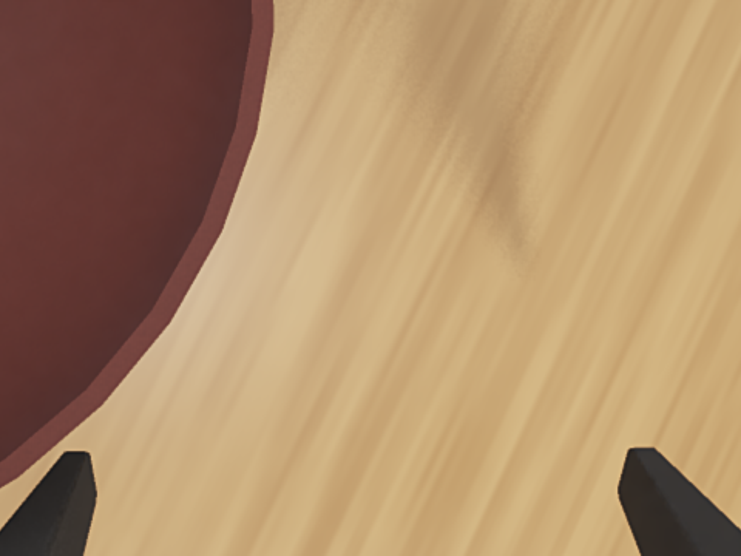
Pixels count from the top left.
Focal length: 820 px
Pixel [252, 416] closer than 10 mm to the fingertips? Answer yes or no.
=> no
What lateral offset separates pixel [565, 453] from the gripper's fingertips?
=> 45 mm right
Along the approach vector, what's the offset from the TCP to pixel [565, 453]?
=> 25 mm
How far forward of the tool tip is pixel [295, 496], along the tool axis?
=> 14 mm
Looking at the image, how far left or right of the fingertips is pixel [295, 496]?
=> 11 mm left
